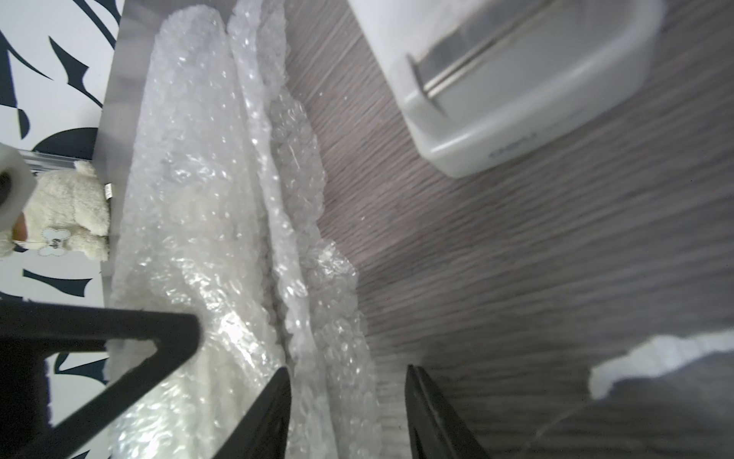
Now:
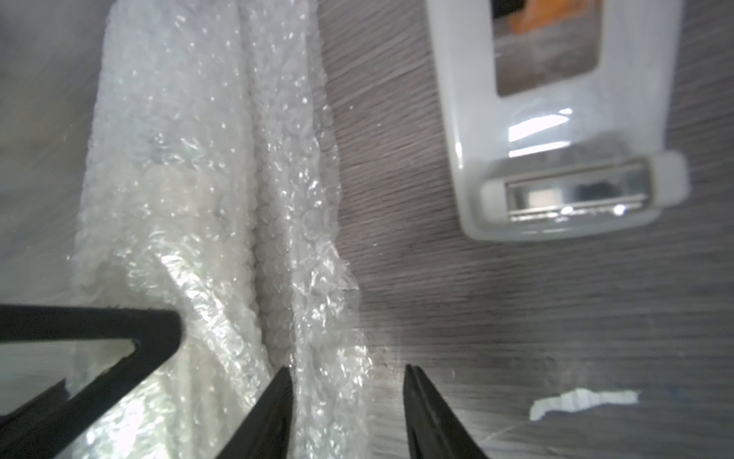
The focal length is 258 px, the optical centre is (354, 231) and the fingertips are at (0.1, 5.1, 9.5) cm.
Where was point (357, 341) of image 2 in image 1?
[358, 328]
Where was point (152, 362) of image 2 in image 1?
[172, 362]
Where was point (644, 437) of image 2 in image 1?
out of view
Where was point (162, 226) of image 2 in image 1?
[174, 232]
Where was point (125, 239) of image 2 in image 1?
[144, 249]
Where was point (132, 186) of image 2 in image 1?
[149, 201]
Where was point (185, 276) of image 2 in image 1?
[196, 276]
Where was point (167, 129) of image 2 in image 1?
[175, 149]
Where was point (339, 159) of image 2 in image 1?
[319, 146]
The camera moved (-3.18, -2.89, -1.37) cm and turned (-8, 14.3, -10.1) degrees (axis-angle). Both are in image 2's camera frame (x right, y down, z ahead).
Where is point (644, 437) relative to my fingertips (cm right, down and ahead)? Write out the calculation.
Same point in image 1: out of view, so can't triangulate
Depth by eye ≈ 8.5 cm
Right of the camera ≈ 9.6 cm
Down from the camera ≈ 6.3 cm
Offset = (right, down, depth) − fingertips = (9.6, 6.3, 8.5) − (0.1, 5.1, 9.5) = (9.5, 1.2, -1.0) cm
Is that point where the fingertips would close? no
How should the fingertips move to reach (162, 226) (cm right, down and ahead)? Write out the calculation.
Same point in image 1: (174, 232)
Lens distortion: small
Without the rotation = (174, 232) rotated by (8, -14.3, 10.1) degrees = (57, 144)
Parallax in x = 57 − 162 = -105 px
Pixels from centre = 57 − 354 = -297 px
Depth = (focal length × move right − pixels from centre × move ahead) ÷ parallax = (258 × (-3.18) − (-297) × (-1.37)) ÷ (-105) = (-820.44 − 406.89) ÷ (-105) = -1227.33 ÷ (-105) = 11.7 cm
Right of the camera = (x − centre x) × depth ÷ focal length = (162 − 354) × 11.7 ÷ 258 = -8.7 cm
Down from the camera = (y − centre y) × depth ÷ focal length = (226 − 231) × 11.7 ÷ 258 = -0.2 cm
Offset = (right, down, depth) − fingertips = (-8.7, -0.2, 11.7) − (0.1, 5.1, 9.5) = (-8.8, -5.3, 2.2) cm
Is that point where the fingertips would close? no
